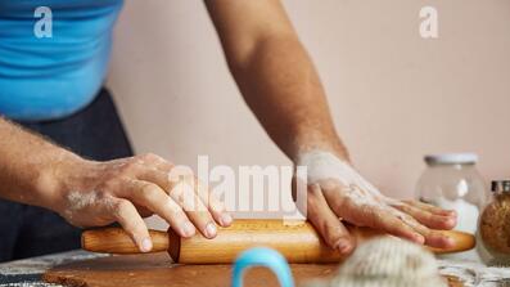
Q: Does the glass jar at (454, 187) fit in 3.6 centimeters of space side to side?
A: no
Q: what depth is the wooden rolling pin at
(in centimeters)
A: 108.6 centimeters
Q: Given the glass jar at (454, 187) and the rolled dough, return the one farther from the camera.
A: the glass jar
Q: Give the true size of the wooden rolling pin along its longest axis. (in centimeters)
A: 37.4 centimeters
